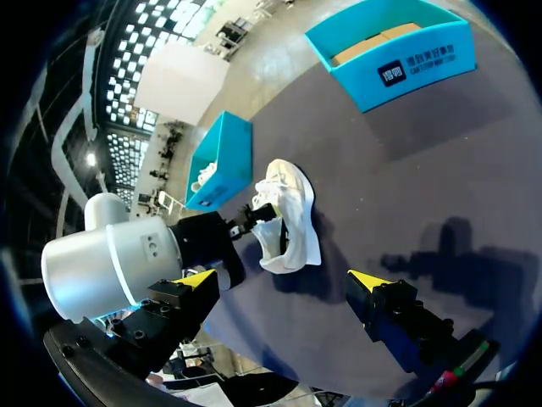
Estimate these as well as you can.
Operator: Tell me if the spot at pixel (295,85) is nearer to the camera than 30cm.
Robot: Nope.
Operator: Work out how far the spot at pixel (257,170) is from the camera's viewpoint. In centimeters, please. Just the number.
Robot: 59.3
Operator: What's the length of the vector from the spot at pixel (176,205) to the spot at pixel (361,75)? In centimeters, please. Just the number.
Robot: 562.0
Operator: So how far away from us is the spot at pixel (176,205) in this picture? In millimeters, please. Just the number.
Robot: 4730
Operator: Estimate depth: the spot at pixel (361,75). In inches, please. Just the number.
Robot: 9.4
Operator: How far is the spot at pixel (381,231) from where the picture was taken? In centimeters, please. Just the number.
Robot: 28.3
